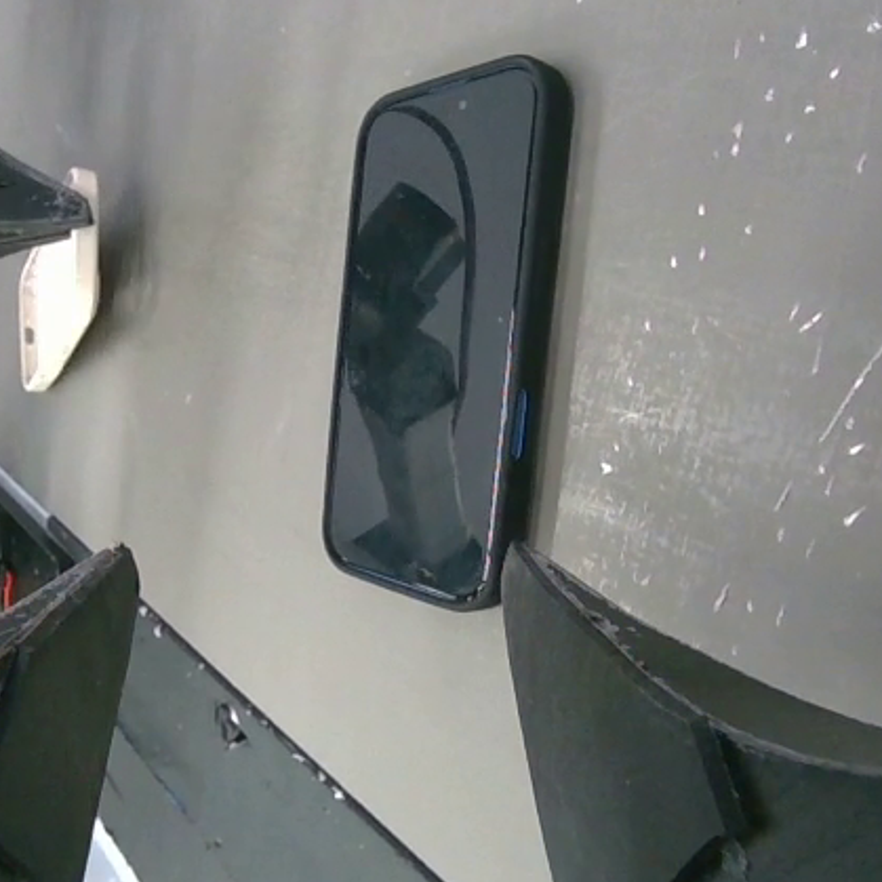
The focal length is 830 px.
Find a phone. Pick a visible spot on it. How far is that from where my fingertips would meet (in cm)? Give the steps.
Where the fingertips would meet: pixel (320, 565), depth ≈ 14.9 cm
Phone: pixel (464, 152), depth ≈ 23.0 cm
Forward = object depth - fingertip depth = 23.0 - 14.9 = 8.1 cm
Right of the fingertips ≈ 3.8 cm
Down from the fingertips ≈ -10.4 cm
Straight-line distance = sqrt(forward^2 + right^2 + down^2) = sqrt(8.1^2 + 3.8^2 + (-10.4)^2) = 13.7 cm
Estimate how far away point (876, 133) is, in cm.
16.2
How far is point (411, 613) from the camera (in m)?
0.257
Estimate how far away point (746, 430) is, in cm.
18.1
